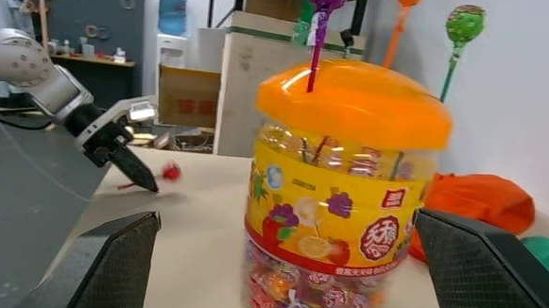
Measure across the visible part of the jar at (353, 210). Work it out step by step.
Physical size ≈ 13.7 cm
Edge pixels: (250, 173), (412, 232)
Size in the image = √((412 - 250)² + (232 - 173)²) = 172 px
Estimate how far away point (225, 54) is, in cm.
111.1
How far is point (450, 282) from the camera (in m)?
0.085
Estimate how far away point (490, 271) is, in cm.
7.0
